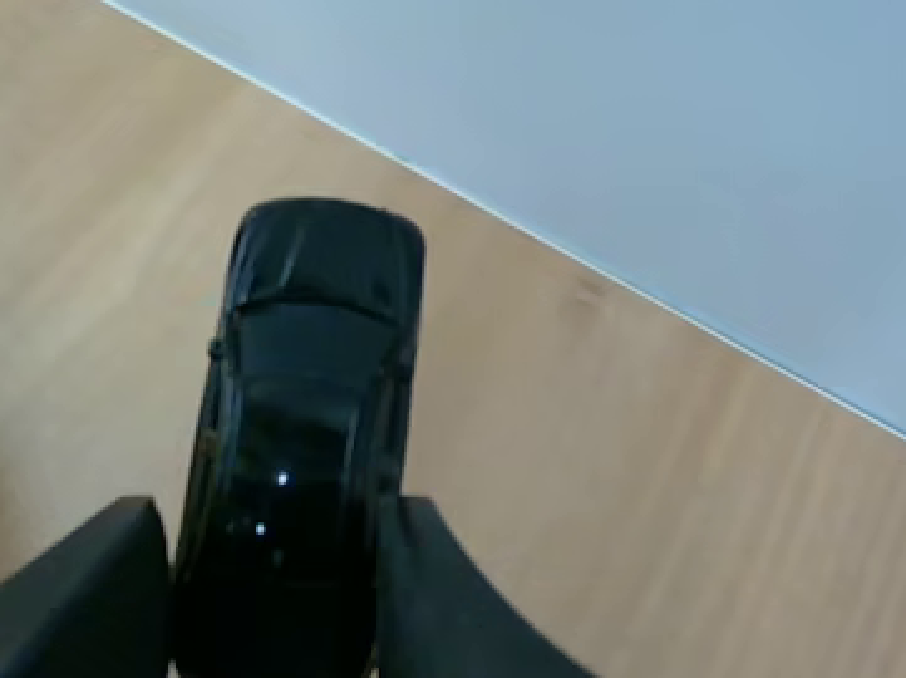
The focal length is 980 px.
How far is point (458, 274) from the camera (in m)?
0.290
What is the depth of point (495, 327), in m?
0.281
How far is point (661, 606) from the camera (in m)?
0.242
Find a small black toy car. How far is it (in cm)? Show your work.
Position in the image: (299, 440)
Opposite edges: (196, 438), (402, 468)
Span in the image = sqrt((402 - 196)^2 + (468 - 438)^2) = 208 px
Physical span: about 2.6 cm
Distance = focal length * physical span / span in the image = 980 * 2.6 / 208 = 12.2 cm
